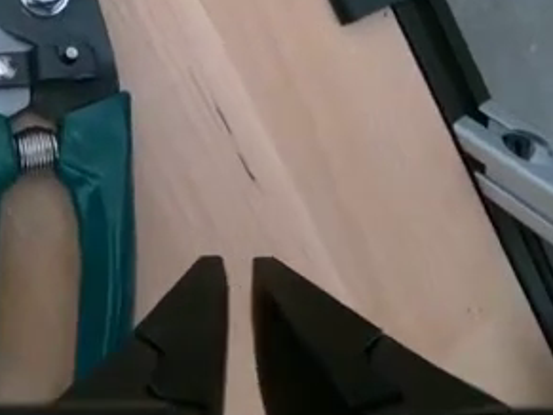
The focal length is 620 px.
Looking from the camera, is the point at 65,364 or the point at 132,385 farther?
the point at 65,364

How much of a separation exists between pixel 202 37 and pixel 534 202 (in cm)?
11.2

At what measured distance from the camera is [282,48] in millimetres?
187

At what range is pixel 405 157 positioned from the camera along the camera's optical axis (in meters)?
0.207

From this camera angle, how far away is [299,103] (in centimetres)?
19.0

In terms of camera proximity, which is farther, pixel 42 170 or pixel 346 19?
pixel 346 19

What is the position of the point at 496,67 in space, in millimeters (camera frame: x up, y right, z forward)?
(157, 243, 722)

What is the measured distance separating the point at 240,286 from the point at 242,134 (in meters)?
0.044

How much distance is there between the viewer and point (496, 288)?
0.732 ft

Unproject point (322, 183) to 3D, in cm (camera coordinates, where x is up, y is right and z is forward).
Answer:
(0.7, 1.3, 19.3)

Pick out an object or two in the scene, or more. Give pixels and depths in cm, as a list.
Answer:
- shears (29, 160): 14.2 cm

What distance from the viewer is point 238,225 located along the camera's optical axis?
0.590 ft

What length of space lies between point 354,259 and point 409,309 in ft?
0.085

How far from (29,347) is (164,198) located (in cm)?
5.3

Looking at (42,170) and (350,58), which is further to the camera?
(350,58)

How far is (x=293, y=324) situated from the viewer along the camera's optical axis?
0.079 meters

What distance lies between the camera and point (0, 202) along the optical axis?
14.9cm

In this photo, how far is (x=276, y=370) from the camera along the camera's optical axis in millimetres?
87
